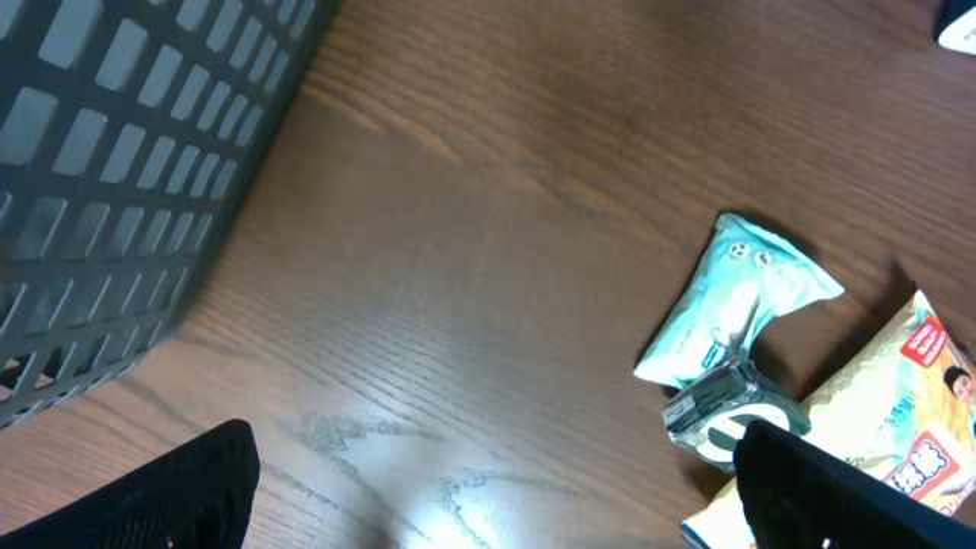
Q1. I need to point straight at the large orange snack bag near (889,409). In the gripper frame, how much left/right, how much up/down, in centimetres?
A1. 23.6 cm right, then 12.6 cm down

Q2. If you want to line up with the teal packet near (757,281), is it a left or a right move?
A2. right

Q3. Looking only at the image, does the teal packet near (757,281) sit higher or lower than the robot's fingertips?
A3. higher

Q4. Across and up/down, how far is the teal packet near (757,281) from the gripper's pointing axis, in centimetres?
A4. 16.8 cm right, then 6.7 cm down

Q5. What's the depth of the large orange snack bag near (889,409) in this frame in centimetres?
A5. 29.0 cm

